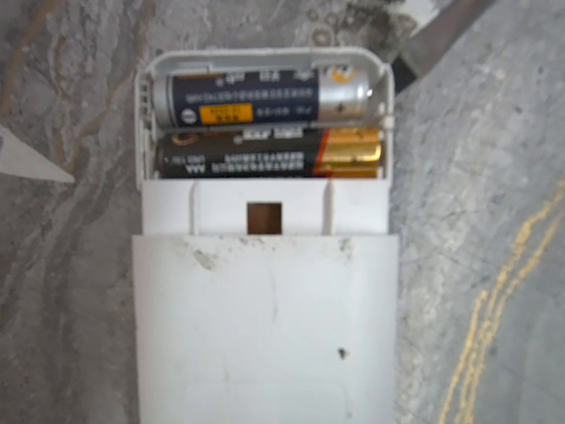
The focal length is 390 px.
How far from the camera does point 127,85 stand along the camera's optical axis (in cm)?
9.1

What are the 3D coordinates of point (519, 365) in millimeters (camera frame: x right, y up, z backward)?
(57, -35, -93)

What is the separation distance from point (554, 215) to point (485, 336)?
0.030 meters

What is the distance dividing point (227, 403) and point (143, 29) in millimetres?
78

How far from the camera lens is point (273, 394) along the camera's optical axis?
0.238 feet

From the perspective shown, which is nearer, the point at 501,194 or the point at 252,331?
the point at 252,331

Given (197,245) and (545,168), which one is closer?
(197,245)

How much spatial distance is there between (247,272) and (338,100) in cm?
3.6

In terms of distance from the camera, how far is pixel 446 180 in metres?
0.093

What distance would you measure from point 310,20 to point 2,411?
11.4 centimetres

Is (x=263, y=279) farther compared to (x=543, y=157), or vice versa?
(x=543, y=157)

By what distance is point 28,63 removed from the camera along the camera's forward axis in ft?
0.297

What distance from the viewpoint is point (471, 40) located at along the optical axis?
94mm

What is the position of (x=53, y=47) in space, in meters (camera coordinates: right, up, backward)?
(-0.052, 0.034, -0.091)

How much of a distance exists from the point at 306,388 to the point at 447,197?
52 millimetres

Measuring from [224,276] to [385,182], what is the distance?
0.036 m

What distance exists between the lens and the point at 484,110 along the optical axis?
0.307ft

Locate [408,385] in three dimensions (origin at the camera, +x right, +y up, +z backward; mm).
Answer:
(30, -40, -92)

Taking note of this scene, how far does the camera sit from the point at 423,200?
9.3cm

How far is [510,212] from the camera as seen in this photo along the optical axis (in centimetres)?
9.3

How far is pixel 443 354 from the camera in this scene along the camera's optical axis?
92mm
